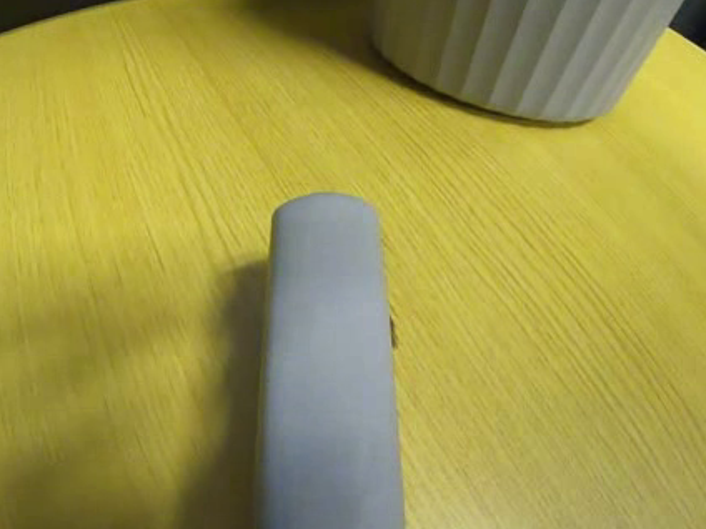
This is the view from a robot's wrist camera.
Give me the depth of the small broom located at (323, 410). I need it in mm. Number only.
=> 117
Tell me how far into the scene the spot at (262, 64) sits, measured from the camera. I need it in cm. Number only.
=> 29.7
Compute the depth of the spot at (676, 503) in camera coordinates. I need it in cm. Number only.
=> 15.6
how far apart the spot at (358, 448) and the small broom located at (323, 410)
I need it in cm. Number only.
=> 1.3
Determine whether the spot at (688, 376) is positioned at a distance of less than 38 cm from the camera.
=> Yes
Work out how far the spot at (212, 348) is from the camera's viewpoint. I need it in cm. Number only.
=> 17.5
